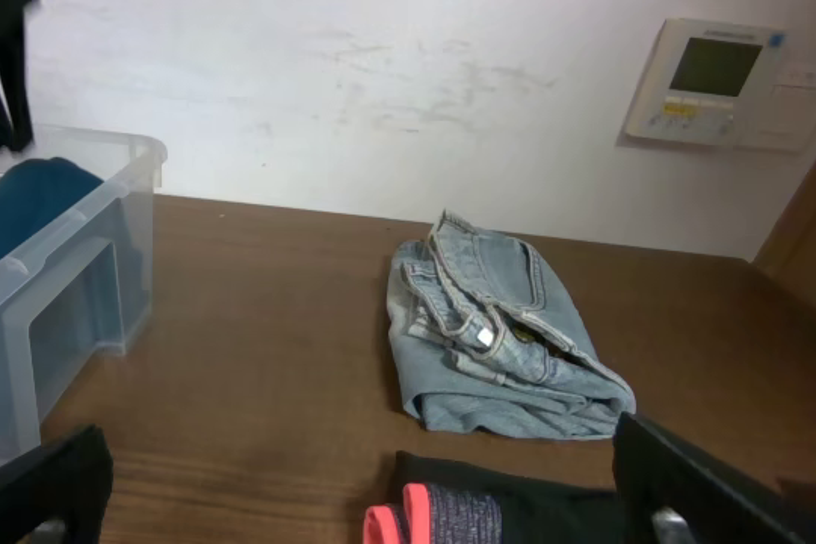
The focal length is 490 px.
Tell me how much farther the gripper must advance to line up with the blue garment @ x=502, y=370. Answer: Roughly 19.2cm ahead of the tips.
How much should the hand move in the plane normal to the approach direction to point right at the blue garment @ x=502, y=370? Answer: It's 10.4cm right and 12.1cm down.
